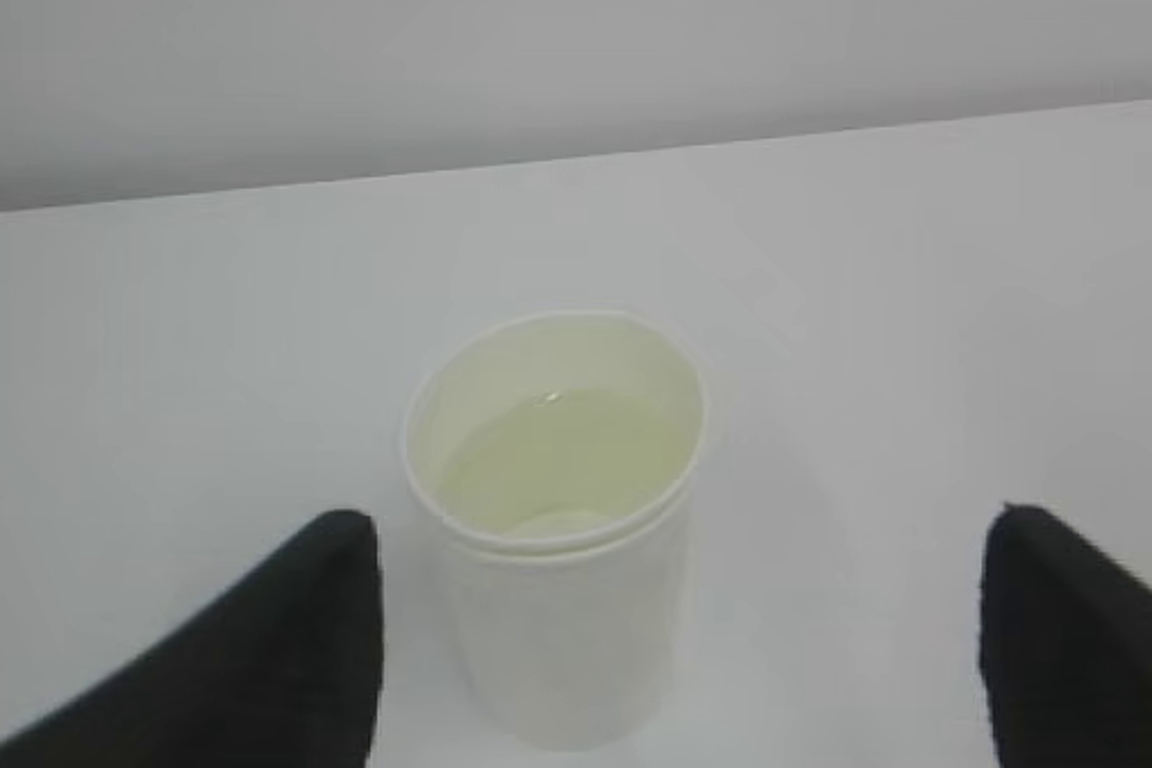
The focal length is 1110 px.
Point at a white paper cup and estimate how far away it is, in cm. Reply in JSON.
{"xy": [562, 616], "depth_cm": 23.4}
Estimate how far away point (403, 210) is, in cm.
48.5
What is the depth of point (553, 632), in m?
0.238
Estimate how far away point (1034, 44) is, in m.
0.569
